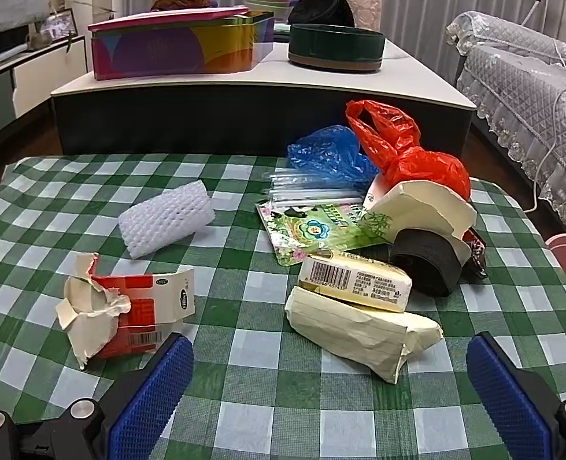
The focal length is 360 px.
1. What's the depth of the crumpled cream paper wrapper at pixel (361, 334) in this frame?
about 20 centimeters
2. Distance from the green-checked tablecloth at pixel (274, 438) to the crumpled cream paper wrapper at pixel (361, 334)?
about 8 centimeters
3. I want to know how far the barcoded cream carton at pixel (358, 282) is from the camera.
about 23 centimeters
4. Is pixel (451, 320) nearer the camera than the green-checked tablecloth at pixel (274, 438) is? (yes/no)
no
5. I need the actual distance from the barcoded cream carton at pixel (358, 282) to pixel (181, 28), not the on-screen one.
about 38 centimeters
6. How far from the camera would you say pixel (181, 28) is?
about 39 centimeters
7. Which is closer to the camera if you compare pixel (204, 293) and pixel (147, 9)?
pixel (204, 293)
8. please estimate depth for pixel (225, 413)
about 19 centimeters
